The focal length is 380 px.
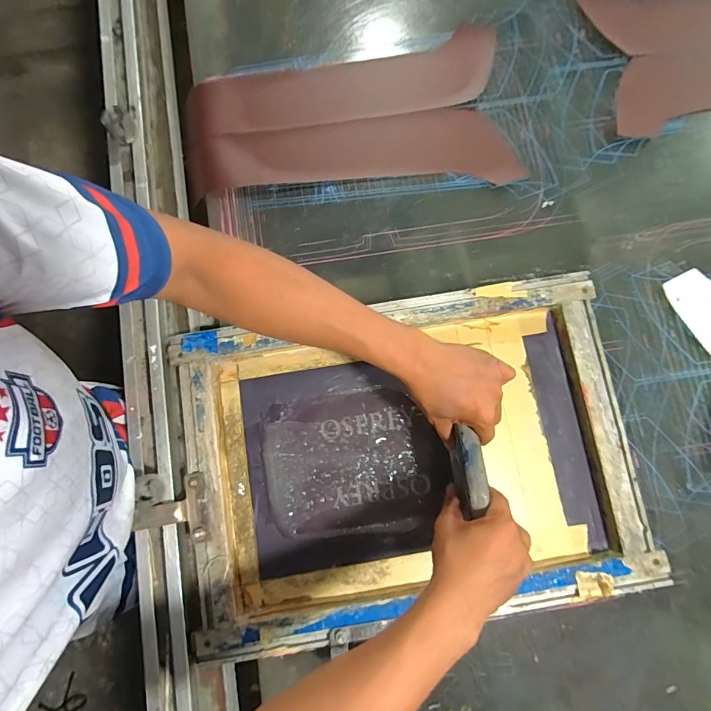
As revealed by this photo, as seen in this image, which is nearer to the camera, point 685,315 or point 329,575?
point 329,575

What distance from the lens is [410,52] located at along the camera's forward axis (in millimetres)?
629

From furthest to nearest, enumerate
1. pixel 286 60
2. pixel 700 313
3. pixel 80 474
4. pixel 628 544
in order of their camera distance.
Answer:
pixel 286 60
pixel 700 313
pixel 628 544
pixel 80 474

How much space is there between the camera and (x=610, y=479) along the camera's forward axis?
472 millimetres

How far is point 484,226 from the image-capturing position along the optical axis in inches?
22.48

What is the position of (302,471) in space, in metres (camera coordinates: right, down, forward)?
(-0.069, 0.150, 0.485)

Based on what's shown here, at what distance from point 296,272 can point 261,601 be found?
1.304 ft

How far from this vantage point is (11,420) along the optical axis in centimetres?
20.9

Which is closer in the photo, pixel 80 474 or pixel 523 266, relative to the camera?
pixel 80 474

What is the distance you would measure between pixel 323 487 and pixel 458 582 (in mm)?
213

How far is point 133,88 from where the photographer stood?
570 millimetres

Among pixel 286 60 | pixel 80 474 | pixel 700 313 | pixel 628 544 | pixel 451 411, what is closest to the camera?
pixel 80 474

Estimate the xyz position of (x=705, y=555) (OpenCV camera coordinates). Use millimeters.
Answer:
(434, 250, 474)

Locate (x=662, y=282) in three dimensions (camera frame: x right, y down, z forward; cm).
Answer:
(43.4, -10.1, 55.8)

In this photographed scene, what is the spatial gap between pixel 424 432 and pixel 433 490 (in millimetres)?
75

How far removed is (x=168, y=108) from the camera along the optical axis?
57.4 centimetres

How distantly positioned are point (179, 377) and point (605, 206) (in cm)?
65.1

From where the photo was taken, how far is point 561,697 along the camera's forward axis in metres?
0.430

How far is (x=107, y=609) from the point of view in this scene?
1.486 ft

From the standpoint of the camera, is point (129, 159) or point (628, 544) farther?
point (129, 159)

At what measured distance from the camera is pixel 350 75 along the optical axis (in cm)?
61.0

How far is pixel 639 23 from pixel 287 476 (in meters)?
0.915

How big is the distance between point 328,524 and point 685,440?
48.1cm
